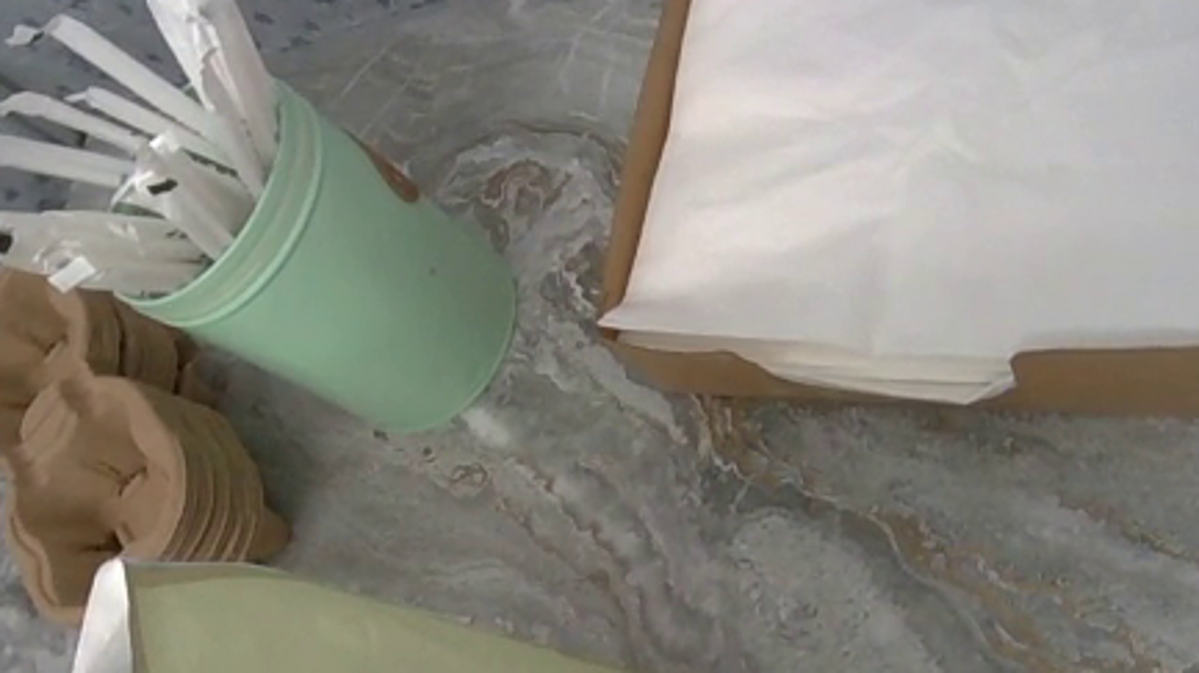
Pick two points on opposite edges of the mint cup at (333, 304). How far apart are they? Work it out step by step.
Actual size ≈ 9.6 cm
Edge pixels: (280, 375), (416, 197)
Size in the image = √((416 - 280)² + (375 - 197)²) = 224 px
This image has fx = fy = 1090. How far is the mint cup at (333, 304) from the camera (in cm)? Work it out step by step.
Distance = focal length · actual size / size in the image = 1090 · 9.6 / 224 = 46.7 cm
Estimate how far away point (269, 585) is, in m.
0.21
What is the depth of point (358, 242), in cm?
42.8
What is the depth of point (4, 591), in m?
0.70
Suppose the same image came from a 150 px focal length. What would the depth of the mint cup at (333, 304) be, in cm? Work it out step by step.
Distance = focal length · actual size / size in the image = 150 · 9.6 / 224 = 6.4 cm
